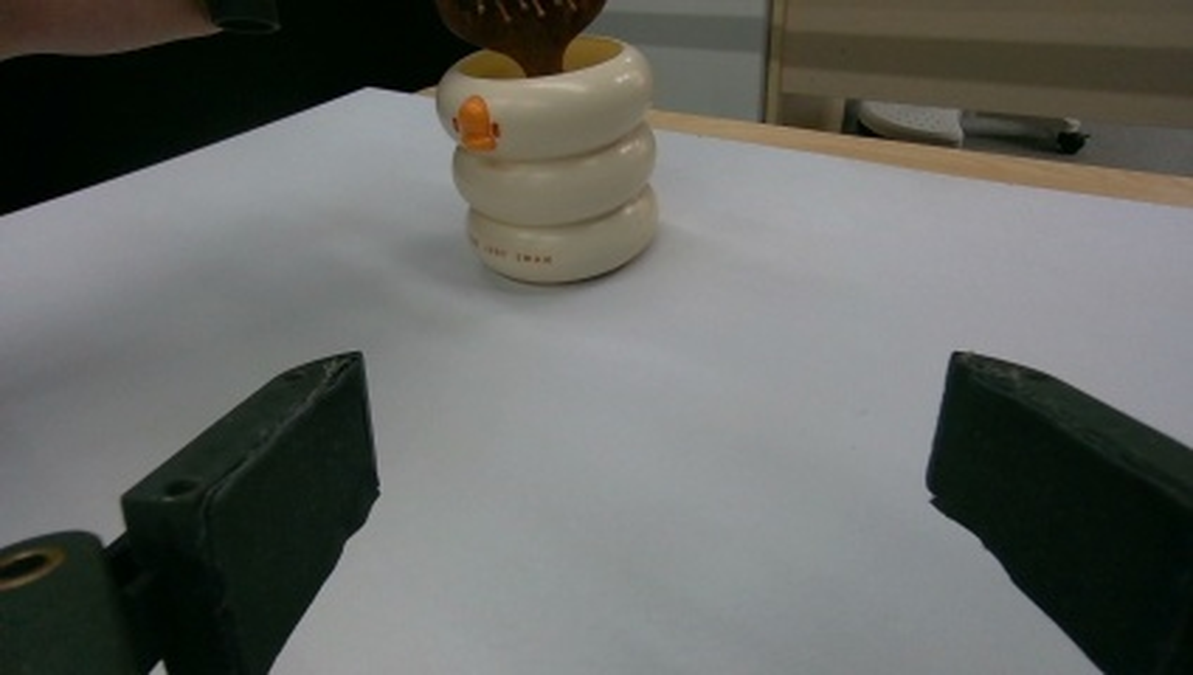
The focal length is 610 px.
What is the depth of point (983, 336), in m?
0.247
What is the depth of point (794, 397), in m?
0.230
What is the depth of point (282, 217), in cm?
40.8
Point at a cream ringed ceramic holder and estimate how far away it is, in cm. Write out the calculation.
Position in the image: (552, 161)
Edge pixels: (541, 76), (574, 278)
Size in pixels = sqrt((574 - 541)^2 + (278 - 76)^2) = 205 px
Physical size ≈ 9.2 cm
Distance from the camera = focal length * physical size / size in pixels = 610 * 9.2 / 205 = 27.4 cm
